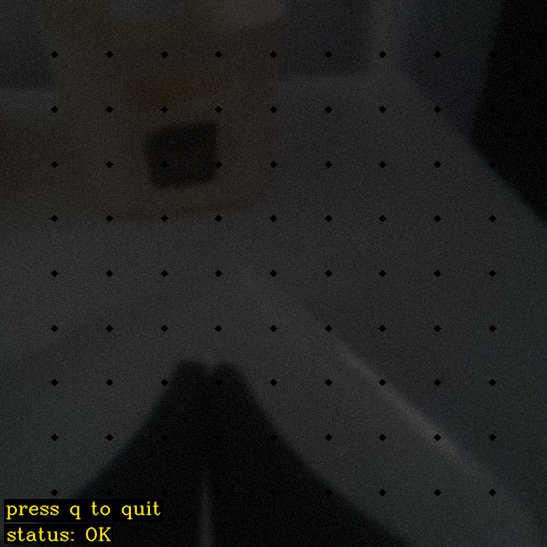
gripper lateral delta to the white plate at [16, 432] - 10 cm left
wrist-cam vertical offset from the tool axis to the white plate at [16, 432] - 13 cm down
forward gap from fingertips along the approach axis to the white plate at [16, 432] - 15 cm
